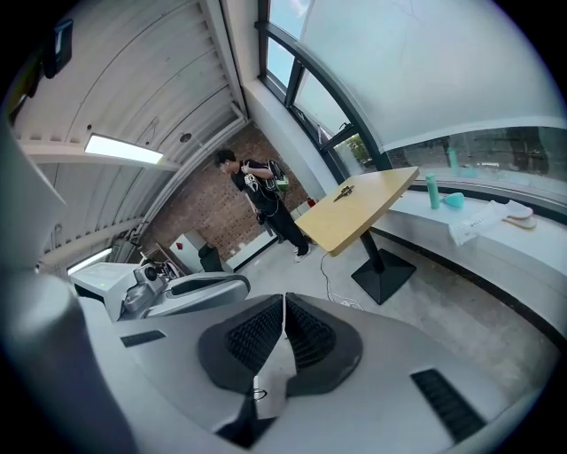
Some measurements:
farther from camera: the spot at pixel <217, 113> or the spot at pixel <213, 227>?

the spot at pixel <213, 227>

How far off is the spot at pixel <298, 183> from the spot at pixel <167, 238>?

3.73 m

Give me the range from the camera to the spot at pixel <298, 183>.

3.04 m

